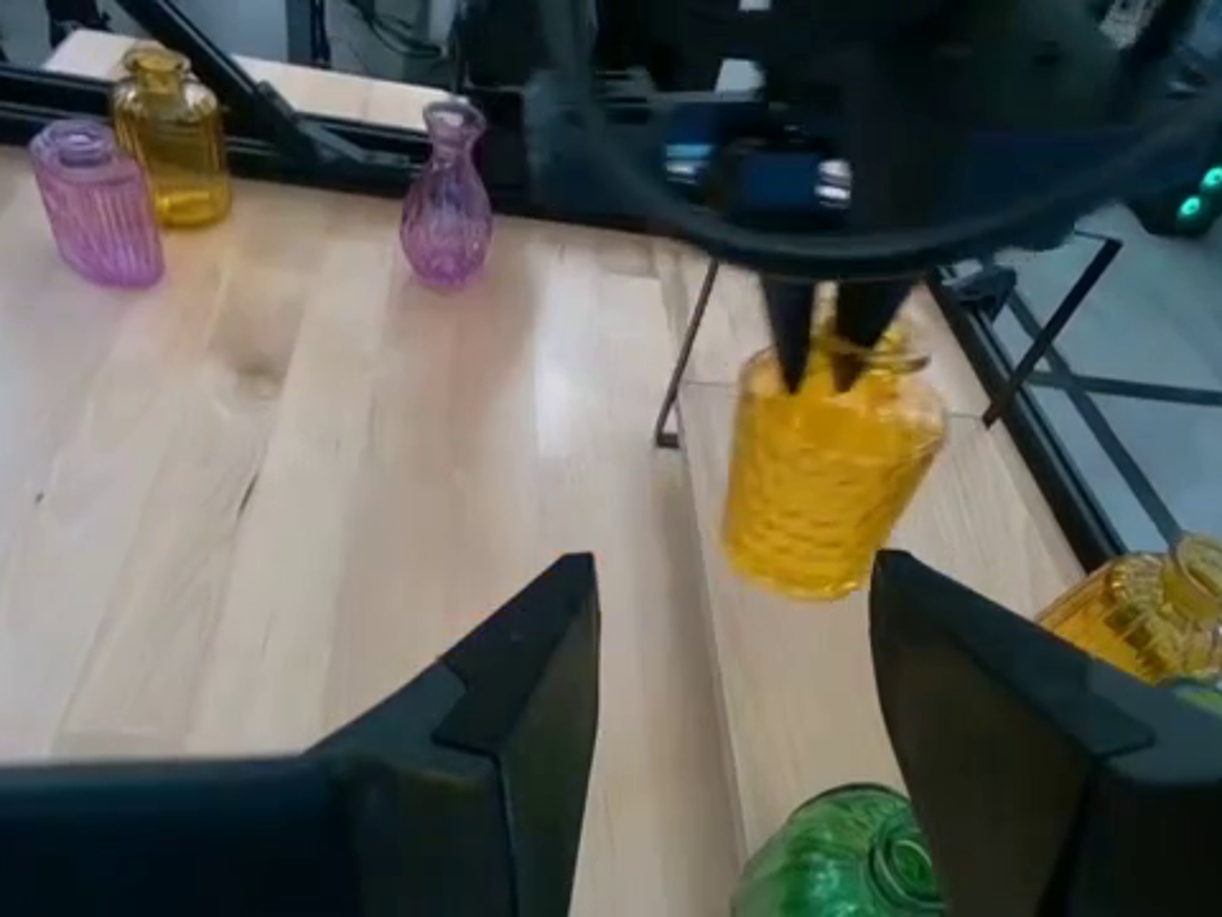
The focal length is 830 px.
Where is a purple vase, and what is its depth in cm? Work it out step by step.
Pixel: (446, 230)
Opposite edges: (445, 103), (445, 286)
Apparent size = 286 − 103 = 183 px
Real size ≈ 11.3 cm
Distance = focal length × real size ÷ apparent size = 830 × 11.3 ÷ 183 = 51.3 cm
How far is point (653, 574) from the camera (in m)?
0.43
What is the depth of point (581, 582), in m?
0.09
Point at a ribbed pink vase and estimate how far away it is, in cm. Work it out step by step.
Pixel: (90, 177)
Opposite edges: (49, 220), (146, 190)
Apparent size = √((146 − 49)² + (220 − 190)²) = 102 px
Real size ≈ 5.5 cm
Distance = focal length × real size ÷ apparent size = 830 × 5.5 ÷ 102 = 44.8 cm
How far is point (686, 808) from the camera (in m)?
0.35
